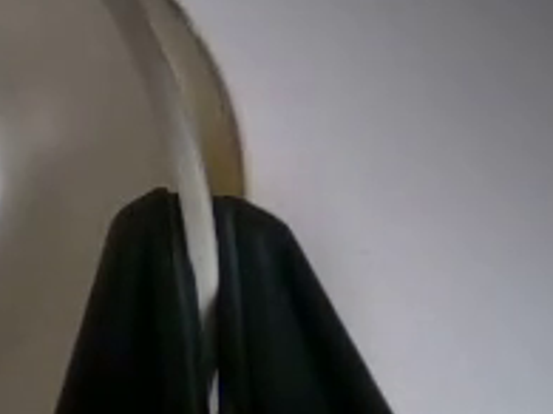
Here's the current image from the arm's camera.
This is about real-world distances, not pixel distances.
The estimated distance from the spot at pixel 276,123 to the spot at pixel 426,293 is 4.6 cm.
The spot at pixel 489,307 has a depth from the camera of 18.2 cm.
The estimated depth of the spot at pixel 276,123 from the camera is 19.6 cm.
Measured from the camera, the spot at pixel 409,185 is 19.0 cm away.
